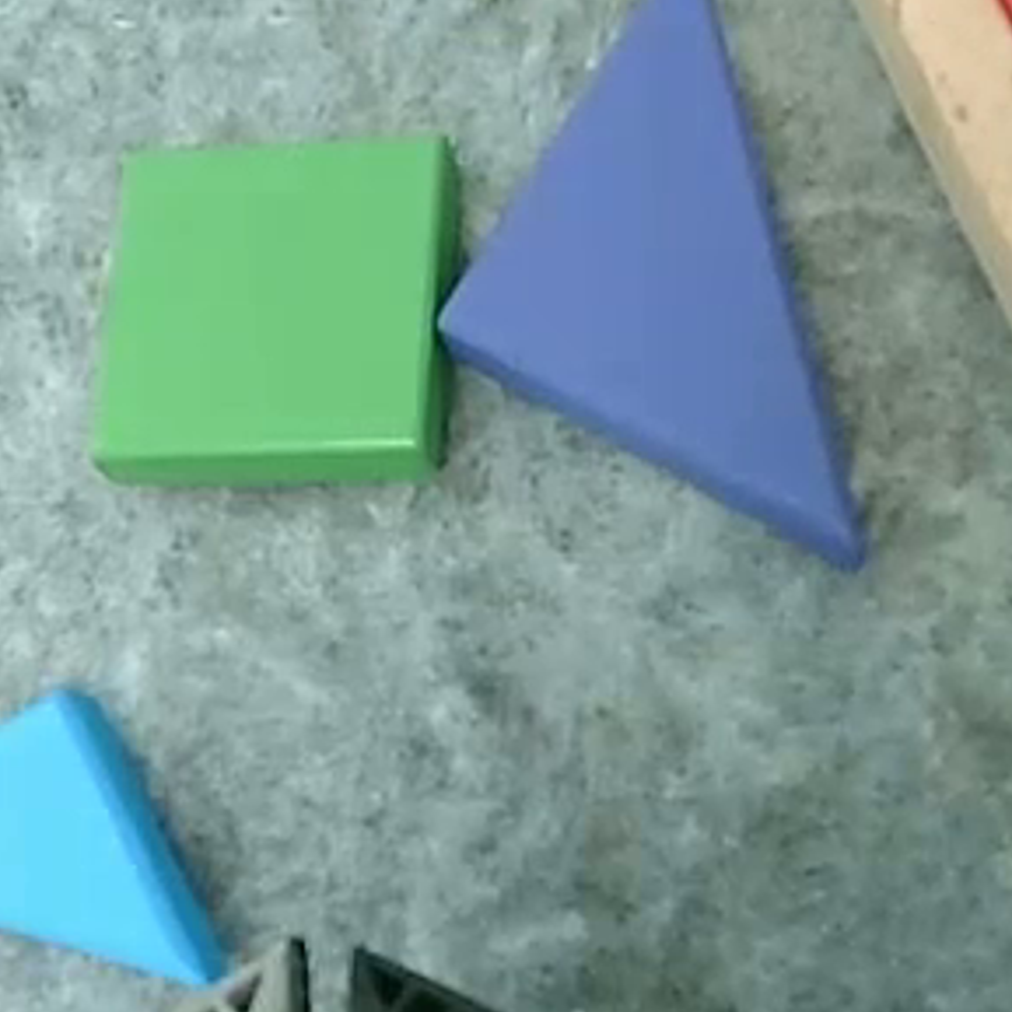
The z-distance from the camera to the green square at x=271, y=306 is 16 centimetres.
A straight line from the small light blue triangle at x=22, y=838 to the dark blue triangle at x=667, y=264 would be 8 centimetres long.
As far as I can tell, the small light blue triangle at x=22, y=838 is 15 centimetres from the camera.
The green square at x=271, y=306 has a width of 3 centimetres.
The estimated depth of the dark blue triangle at x=667, y=264 from the camera is 15 centimetres.
